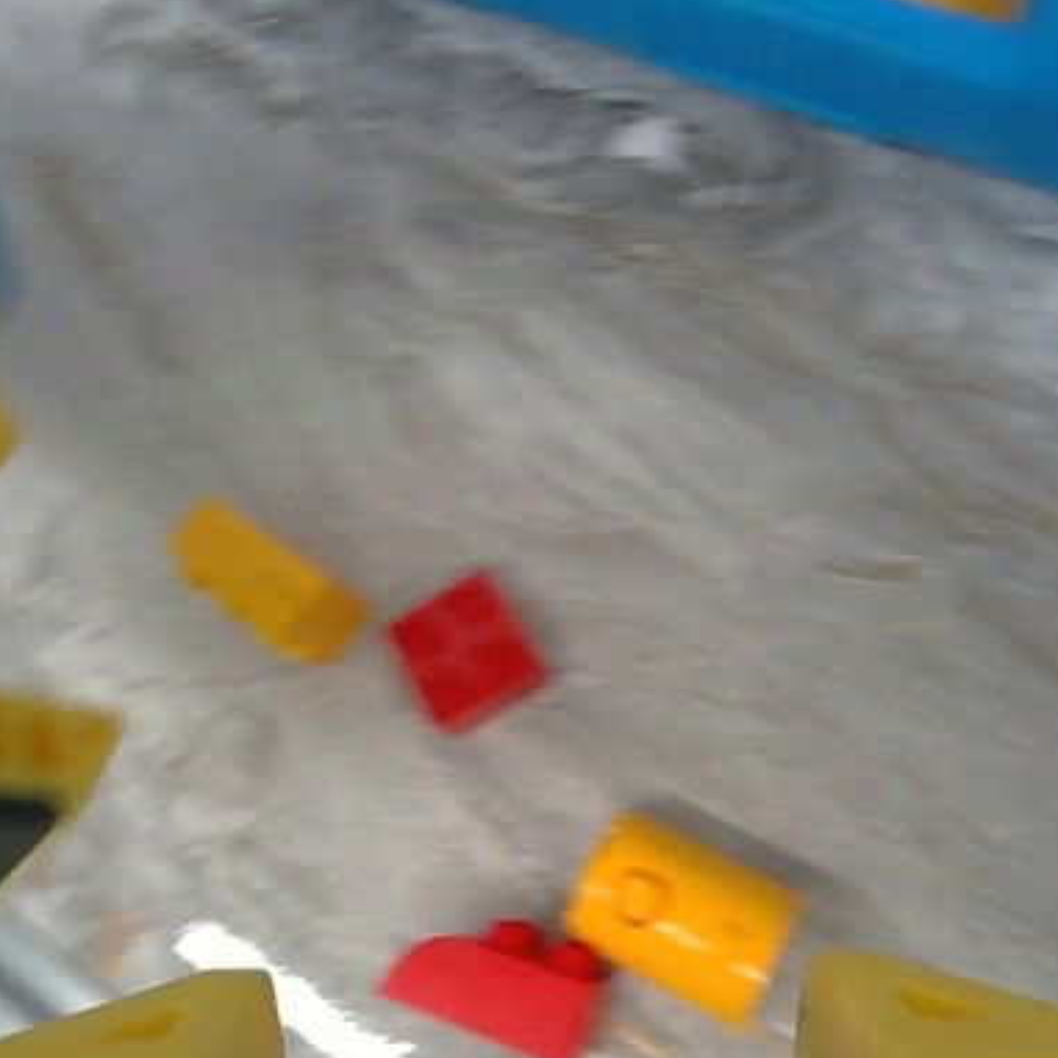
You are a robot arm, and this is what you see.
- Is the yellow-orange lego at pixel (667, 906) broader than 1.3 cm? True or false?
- True.
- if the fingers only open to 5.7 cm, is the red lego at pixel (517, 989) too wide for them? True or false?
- False.
